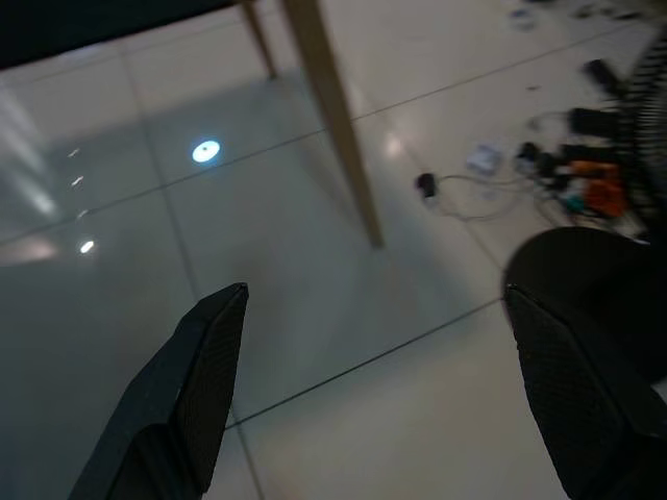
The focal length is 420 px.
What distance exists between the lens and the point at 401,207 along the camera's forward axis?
96.0cm

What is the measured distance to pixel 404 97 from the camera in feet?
3.769

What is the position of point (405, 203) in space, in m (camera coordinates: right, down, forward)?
(0.163, -0.092, 0.964)

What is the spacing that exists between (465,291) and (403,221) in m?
0.202

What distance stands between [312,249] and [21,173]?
808 millimetres

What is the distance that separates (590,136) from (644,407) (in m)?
1.167

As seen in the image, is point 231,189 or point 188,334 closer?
point 188,334

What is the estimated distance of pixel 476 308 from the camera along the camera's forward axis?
842mm

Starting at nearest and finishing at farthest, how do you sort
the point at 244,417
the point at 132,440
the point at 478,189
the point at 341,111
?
the point at 132,440 < the point at 341,111 < the point at 244,417 < the point at 478,189

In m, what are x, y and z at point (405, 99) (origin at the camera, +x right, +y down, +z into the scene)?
(0.194, -0.392, 1.146)

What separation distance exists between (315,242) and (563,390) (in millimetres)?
852

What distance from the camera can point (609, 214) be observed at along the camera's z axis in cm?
91.4

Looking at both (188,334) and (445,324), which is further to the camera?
(445,324)

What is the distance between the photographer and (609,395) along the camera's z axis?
71 mm

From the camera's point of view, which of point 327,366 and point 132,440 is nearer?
point 132,440

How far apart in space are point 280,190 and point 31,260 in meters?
0.580

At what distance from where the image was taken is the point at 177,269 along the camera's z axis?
0.913 metres

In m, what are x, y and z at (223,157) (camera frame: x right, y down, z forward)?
(-0.281, -0.218, 1.071)

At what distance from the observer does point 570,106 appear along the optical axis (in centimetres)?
110.7

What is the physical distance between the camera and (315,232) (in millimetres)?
941

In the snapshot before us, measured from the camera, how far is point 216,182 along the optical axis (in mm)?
1031

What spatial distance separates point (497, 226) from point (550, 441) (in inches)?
35.23

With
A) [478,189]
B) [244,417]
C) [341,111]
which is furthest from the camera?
[478,189]
